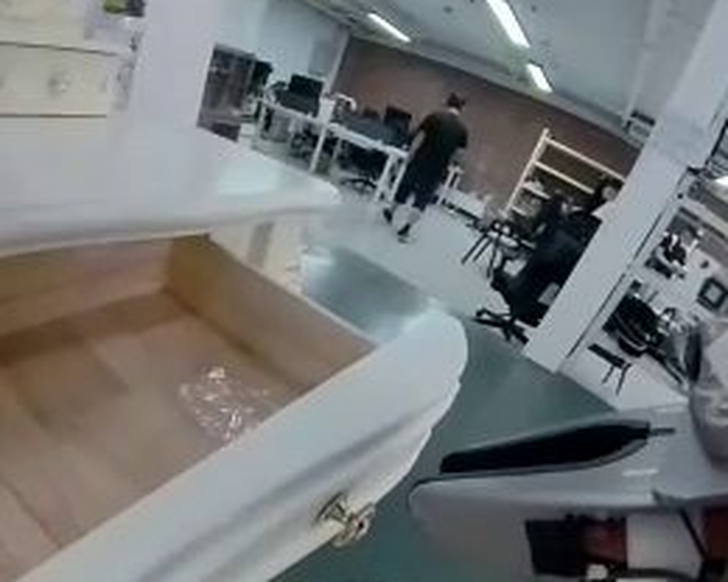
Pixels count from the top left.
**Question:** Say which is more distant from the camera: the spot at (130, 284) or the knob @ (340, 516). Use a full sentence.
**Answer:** Between the spot at (130, 284) and the knob @ (340, 516), the greater distance from the camera belongs to the spot at (130, 284).

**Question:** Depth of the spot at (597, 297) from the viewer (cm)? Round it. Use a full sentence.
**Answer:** The spot at (597, 297) appears at a camera distance of 215 centimeters.

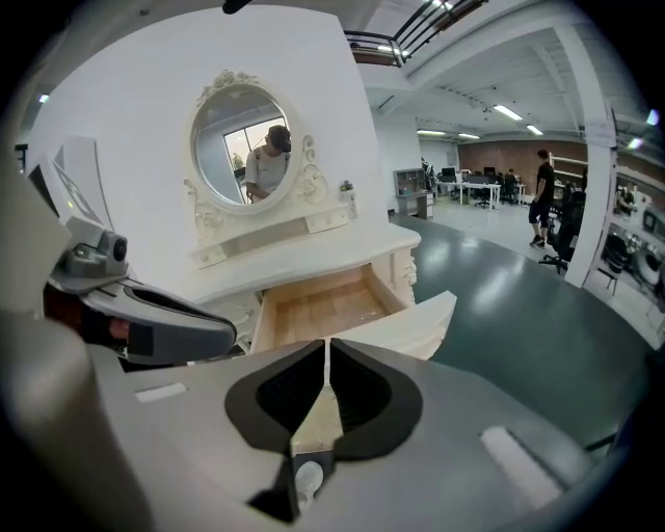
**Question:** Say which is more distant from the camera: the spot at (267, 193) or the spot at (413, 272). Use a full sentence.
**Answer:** Between the spot at (267, 193) and the spot at (413, 272), the greater distance from the camera belongs to the spot at (267, 193).

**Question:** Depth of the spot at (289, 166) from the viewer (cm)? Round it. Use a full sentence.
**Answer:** The spot at (289, 166) appears at a camera distance of 60 centimeters.

